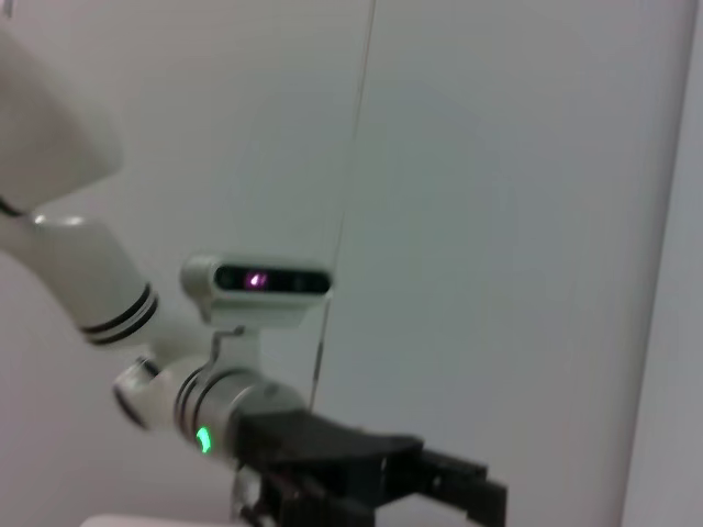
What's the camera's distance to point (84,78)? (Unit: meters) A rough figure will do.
0.68 meters
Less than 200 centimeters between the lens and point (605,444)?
yep
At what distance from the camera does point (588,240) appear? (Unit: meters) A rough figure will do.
0.74 meters
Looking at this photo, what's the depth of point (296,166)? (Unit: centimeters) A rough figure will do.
70 centimeters
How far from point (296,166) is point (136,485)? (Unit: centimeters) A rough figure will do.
38 centimeters
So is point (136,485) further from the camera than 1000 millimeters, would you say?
nope
